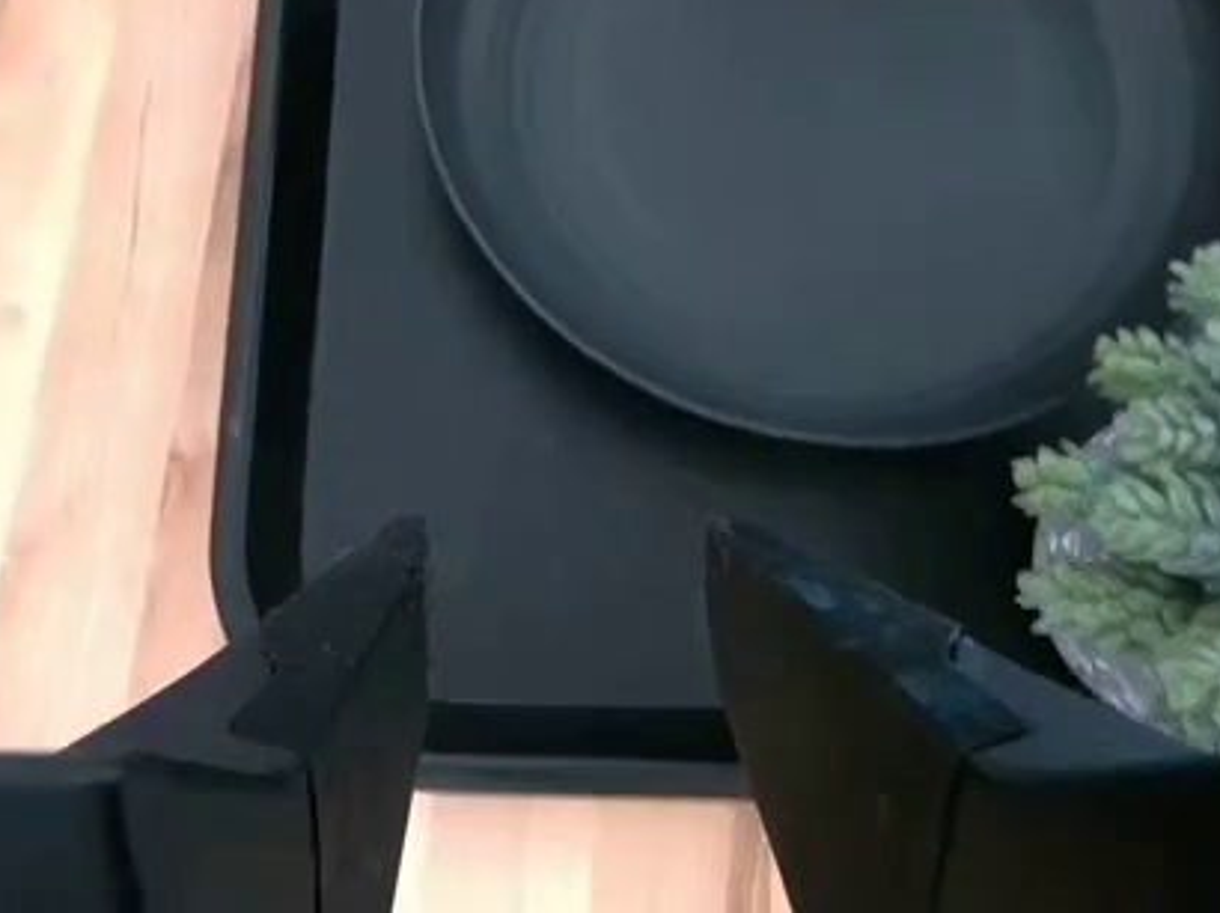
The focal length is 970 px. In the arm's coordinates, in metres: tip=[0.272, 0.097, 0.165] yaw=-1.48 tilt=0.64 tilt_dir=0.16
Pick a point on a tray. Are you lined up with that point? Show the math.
Tray: at (415, 405)
Where the gripper would land, going straight down: (558, 615)
Error right in the image ≈ -0.043 m
Error up in the image ≈ 0.061 m
Image right, in the arm's axes = (cos(yaw), sin(yaw)) = (cos(-1.48), sin(-1.48)) = (0.091, -0.996)
Image up, in the arm's axes = (-sin(yaw), cos(yaw)) = (0.996, 0.091)
Move = error right × image right + error up × image up = -0.043 × (0.091, -0.996) + 0.061 × (0.996, 0.091) = (0.057, 0.048) m
New position = tip + move = (0.272, 0.097) + (0.057, 0.048) = (0.329, 0.145) m
Length of the move = √(0.057² + 0.048²) = 0.075 m
Lined up (within 0.02 m)? 0.075 ≥ 0.02, so no
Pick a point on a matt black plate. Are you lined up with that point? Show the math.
Matt black plate: at (849, 84)
Where the gripper would land, going straight down: (558, 615)
Error right in the image ≈ 0.097 m
Error up in the image ≈ 0.167 m
Image right, in the arm's axes = (cos(yaw), sin(yaw)) = (cos(-1.48), sin(-1.48)) = (0.091, -0.996)
Image up, in the arm's axes = (-sin(yaw), cos(yaw)) = (0.996, 0.091)
Move = error right × image right + error up × image up = 0.097 × (0.091, -0.996) + 0.167 × (0.996, 0.091) = (0.175, -0.081) m
New position = tip + move = (0.272, 0.097) + (0.175, -0.081) = (0.447, 0.016) m
Length of the move = √(0.175² + (-0.081)²) = 0.193 m
Lined up (within 0.02 m)? 0.193 ≥ 0.02, so no
